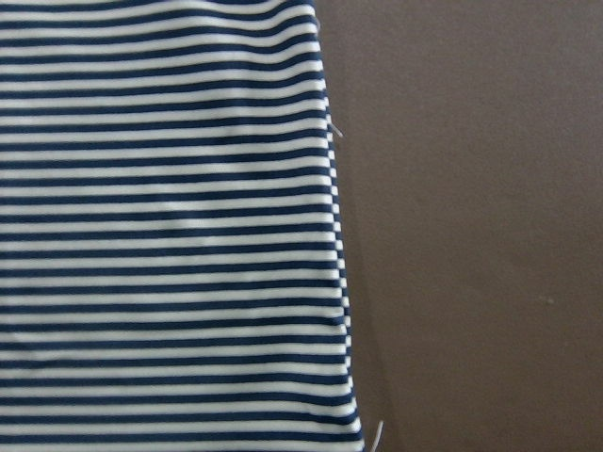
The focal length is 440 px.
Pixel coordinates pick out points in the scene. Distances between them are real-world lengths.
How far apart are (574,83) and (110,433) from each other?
0.681ft

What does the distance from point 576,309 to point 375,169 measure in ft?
0.288

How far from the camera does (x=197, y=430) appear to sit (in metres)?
0.147

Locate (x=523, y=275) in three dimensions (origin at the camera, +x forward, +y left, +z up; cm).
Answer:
(15.7, -8.0, -1.8)

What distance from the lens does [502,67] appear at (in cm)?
16.2

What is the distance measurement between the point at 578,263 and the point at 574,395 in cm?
4.7

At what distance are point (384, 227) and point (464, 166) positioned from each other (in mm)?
37

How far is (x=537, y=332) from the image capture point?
0.156 meters

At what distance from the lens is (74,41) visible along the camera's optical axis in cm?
16.9

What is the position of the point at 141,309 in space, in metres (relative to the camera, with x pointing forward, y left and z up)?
(0.155, 0.057, -0.030)

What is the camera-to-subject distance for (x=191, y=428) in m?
0.147

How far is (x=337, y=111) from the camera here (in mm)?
161

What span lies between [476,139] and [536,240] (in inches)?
1.68

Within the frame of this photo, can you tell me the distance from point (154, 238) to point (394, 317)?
0.299 ft

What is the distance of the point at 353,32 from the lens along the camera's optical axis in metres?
0.162

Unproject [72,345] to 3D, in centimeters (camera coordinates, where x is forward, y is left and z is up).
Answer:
(15.3, 8.1, -4.2)

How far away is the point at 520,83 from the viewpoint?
0.530 feet

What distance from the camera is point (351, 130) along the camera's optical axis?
0.525 ft
